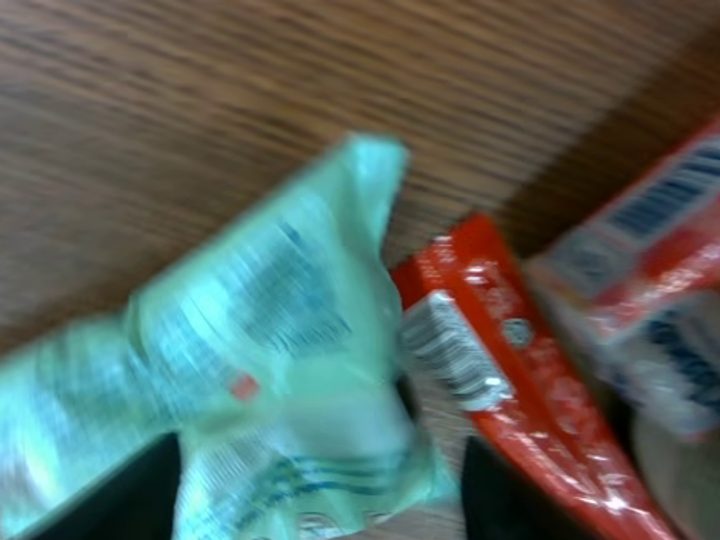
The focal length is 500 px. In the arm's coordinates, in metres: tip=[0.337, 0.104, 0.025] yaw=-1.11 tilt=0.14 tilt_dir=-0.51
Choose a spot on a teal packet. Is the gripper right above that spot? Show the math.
Teal packet: at (240, 360)
Spot straight below the gripper: (309, 402)
Error right in the image ≈ -0.015 m
Error up in the image ≈ 0.010 m
Image right, in the arm's axes = (cos(yaw), sin(yaw)) = (cos(-1.11), sin(-1.11)) = (0.445, -0.896)
Image up, in the arm's axes = (-sin(yaw), cos(yaw)) = (0.896, 0.445)
Move = error right × image right + error up × image up = -0.015 × (0.445, -0.896) + 0.010 × (0.896, 0.445) = (0.002, 0.018) m
Target = tip + move = (0.337, 0.104) + (0.002, 0.018) = (0.339, 0.122) m
Length of the move = √(0.002² + 0.018²) = 0.018 m
Lined up (within 0.02 m)? 0.018 < 0.02, so yes
